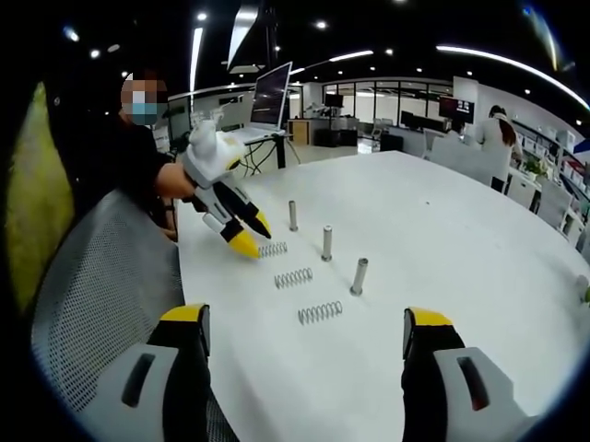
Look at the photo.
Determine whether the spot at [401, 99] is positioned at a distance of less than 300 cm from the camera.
no
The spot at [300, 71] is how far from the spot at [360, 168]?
about 607.2 cm
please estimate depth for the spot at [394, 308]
about 21.5 cm
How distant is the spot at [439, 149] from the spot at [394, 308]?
about 116.9 cm
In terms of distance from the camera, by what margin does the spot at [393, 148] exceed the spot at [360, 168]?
about 327.5 cm
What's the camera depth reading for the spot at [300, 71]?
about 469.2 cm
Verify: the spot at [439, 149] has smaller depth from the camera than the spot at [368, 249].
no
